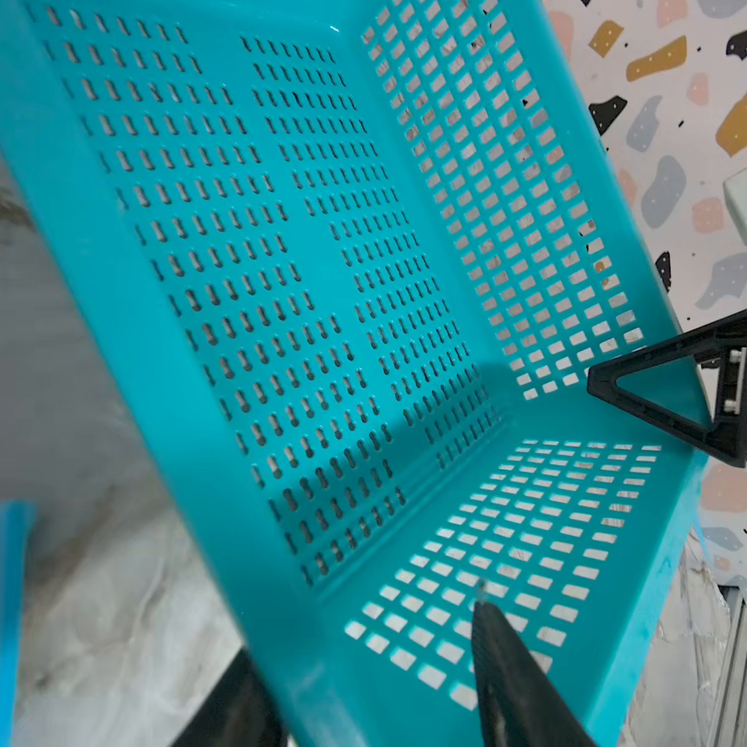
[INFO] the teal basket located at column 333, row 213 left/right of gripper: left
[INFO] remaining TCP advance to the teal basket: 177 millimetres
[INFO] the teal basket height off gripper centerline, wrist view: up by 65 millimetres
